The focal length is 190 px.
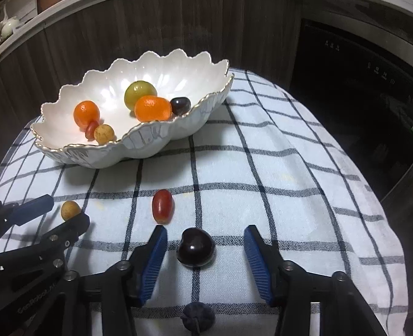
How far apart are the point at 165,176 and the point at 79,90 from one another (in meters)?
0.250

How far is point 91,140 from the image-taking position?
0.221 metres

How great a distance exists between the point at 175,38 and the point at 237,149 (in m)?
0.583

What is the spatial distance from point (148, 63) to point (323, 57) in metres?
0.532

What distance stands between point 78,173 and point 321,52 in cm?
70.8

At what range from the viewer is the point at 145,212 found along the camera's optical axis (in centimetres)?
15.8

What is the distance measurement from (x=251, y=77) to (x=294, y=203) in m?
0.286

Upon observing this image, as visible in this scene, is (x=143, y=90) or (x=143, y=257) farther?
(x=143, y=90)

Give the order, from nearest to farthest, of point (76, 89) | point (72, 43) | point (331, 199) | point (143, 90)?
point (331, 199) → point (143, 90) → point (76, 89) → point (72, 43)

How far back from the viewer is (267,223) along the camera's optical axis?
14.5cm

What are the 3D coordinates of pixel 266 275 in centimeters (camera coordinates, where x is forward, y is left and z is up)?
(6.4, -2.4, -4.3)

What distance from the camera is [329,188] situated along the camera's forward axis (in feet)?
0.525

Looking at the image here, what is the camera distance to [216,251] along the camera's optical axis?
0.432ft

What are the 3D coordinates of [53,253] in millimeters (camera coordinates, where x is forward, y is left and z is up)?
(83, 101, -54)

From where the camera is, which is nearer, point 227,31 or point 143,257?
point 143,257

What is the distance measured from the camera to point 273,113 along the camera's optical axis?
25.4cm

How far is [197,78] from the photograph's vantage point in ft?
0.906

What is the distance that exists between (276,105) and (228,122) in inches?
3.77

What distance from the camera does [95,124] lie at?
22.2 cm

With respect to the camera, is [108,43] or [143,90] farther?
[108,43]

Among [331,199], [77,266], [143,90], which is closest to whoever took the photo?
[77,266]

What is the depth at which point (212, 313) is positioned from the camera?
0.306 feet

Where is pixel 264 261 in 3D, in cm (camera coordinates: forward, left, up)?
(7.3, -2.6, -4.1)
